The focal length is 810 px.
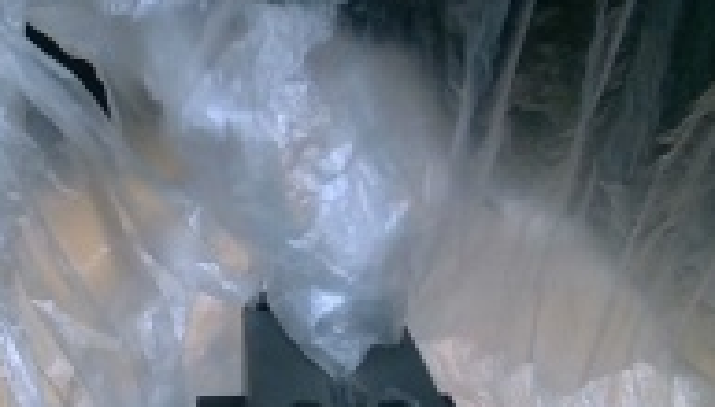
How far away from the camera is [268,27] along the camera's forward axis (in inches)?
4.93

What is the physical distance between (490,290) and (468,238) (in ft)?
0.04

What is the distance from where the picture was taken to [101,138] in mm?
120

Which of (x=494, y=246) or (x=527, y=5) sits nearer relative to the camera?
(x=527, y=5)

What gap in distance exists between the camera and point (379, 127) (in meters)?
0.12

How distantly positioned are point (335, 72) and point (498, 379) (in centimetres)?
6.6

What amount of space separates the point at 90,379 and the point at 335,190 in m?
0.05

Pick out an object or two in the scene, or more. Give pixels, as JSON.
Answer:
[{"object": "clear plastic bag", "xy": [353, 190]}]

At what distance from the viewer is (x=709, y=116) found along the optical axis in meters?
0.13

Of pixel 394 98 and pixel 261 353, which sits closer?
pixel 261 353

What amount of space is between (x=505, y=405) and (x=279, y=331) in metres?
0.06

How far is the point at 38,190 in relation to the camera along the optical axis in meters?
0.12

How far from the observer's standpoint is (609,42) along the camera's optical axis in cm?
12.4

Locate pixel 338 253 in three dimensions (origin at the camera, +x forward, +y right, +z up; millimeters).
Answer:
(109, -3, -7)

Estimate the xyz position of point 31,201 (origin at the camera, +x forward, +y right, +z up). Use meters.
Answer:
(0.116, -0.049, 0.001)

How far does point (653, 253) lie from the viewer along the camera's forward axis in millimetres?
146

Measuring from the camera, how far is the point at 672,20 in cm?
12.1
